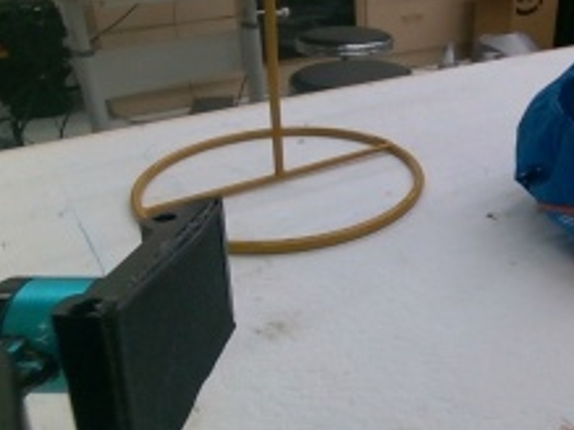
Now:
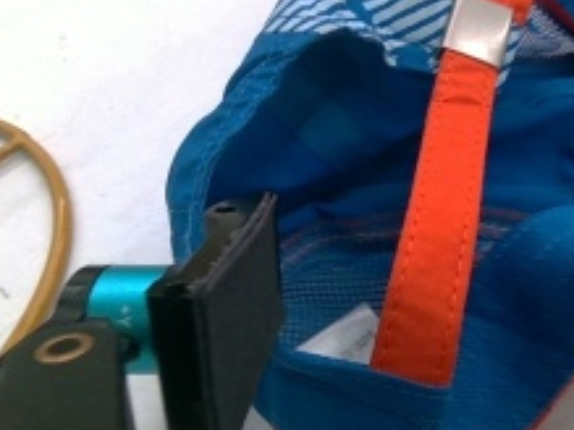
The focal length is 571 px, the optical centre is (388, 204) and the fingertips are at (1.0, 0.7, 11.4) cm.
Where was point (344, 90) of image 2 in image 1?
out of view
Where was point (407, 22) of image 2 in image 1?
out of view
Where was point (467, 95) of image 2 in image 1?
out of view
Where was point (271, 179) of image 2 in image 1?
[559, 143]
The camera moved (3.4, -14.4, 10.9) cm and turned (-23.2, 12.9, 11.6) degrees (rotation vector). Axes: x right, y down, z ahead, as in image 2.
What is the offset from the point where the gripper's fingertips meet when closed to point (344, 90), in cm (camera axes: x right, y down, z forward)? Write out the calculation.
Match in image 1: out of view, so can't triangulate
Depth ~ 13.7 cm
Right of the camera = (x - centre x) * depth / focal length = (344 - 388) * 13.7 / 571 = -1.1 cm
Down from the camera = (y - centre y) * depth / focal length = (90 - 204) * 13.7 / 571 = -2.7 cm
Offset = (right, down, depth) - fingertips = (-1.1, -2.7, 13.7) - (1.0, 0.7, 11.4) = (-2.1, -3.4, 2.3) cm
Would the fingertips close on that exact spot? no
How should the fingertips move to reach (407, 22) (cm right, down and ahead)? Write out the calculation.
Match in image 1: out of view, so can't triangulate
Depth ~ 13.6 cm
Right of the camera = (x - centre x) * depth / focal length = (407 - 388) * 13.6 / 571 = 0.5 cm
Down from the camera = (y - centre y) * depth / focal length = (22 - 204) * 13.6 / 571 = -4.3 cm
Offset = (right, down, depth) - fingertips = (0.5, -4.3, 13.6) - (1.0, 0.7, 11.4) = (-0.5, -5.0, 2.2) cm
Would the fingertips close on that exact spot? no
